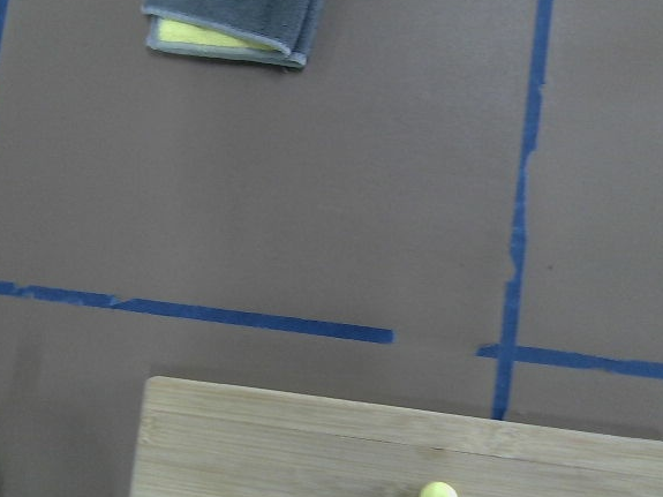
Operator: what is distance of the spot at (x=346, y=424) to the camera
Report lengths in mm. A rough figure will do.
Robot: 337
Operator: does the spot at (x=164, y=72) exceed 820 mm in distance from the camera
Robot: No.
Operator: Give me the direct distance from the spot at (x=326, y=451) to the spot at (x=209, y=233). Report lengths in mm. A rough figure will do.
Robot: 166
